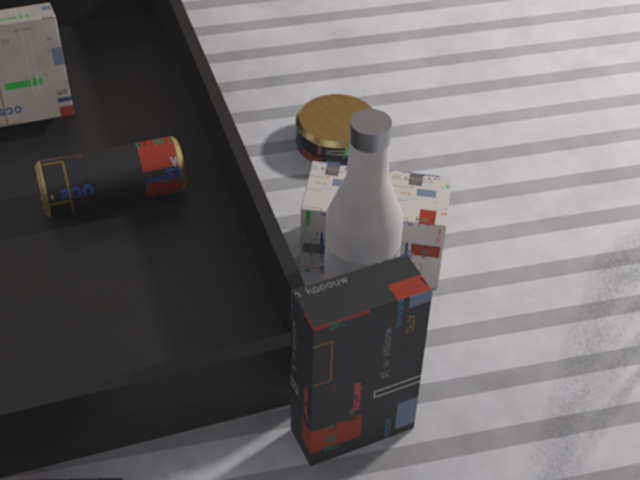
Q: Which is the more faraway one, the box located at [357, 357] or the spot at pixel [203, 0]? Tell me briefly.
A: The spot at pixel [203, 0] is further.
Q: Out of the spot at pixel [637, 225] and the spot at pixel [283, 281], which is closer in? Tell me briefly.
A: Going with the spot at pixel [283, 281].
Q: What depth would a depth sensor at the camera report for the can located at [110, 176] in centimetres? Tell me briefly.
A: Roughly 101.5 centimeters.
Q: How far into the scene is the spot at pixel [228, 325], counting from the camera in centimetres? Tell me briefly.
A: Approximately 94.7 centimeters.
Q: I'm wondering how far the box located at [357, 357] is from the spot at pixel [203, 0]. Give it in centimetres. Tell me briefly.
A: It's about 67.1 centimeters.
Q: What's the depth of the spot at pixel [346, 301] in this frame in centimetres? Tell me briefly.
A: Estimated at 75.3 centimeters.
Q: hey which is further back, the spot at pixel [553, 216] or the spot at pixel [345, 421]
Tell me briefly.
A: the spot at pixel [553, 216]
